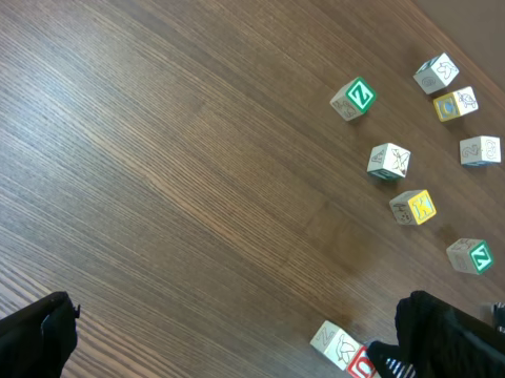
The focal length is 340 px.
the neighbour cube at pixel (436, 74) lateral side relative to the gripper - right
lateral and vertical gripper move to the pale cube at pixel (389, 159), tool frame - right by 159 millimetres / down by 58 millimetres
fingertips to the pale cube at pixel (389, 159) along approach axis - 270 millimetres
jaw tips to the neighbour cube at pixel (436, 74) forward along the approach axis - 341 millimetres
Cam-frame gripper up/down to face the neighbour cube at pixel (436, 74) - up
